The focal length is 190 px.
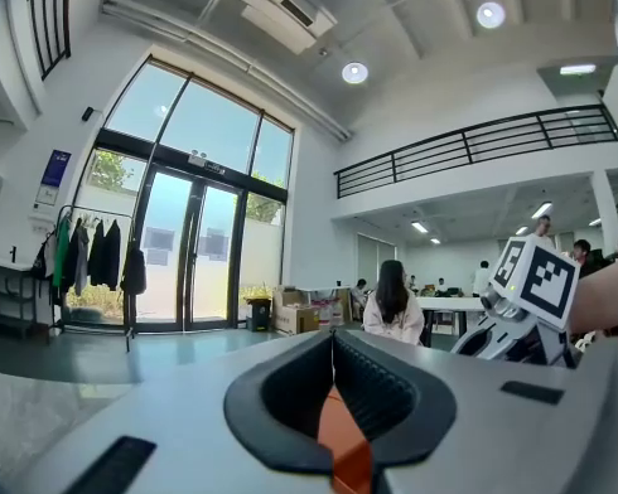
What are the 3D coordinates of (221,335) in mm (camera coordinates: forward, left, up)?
(2658, 1340, -1340)

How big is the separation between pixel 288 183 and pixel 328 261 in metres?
1.963

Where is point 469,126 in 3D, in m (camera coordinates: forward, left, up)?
(2.361, -2.866, 2.203)

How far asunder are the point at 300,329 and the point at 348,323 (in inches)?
60.28

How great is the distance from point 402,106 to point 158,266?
557.0 cm

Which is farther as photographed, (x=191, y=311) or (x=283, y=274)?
(x=283, y=274)

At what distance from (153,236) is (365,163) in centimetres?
426.3

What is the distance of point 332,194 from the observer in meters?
4.547

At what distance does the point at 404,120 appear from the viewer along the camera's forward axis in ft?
11.032

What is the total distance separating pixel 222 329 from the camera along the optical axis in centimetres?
294.2

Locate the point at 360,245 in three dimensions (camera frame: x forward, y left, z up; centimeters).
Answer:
(545.8, -150.0, 5.4)

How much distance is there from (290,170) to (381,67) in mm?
3439

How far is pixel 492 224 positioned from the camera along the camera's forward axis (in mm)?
4070

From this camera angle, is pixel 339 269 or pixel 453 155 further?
pixel 339 269

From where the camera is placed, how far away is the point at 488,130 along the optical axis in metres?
2.156

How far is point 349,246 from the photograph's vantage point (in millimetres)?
4949

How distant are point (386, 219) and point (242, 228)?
3.744 m

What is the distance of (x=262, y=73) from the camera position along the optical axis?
2861 mm

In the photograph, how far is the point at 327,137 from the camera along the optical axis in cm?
450.6

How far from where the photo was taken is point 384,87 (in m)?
3.706
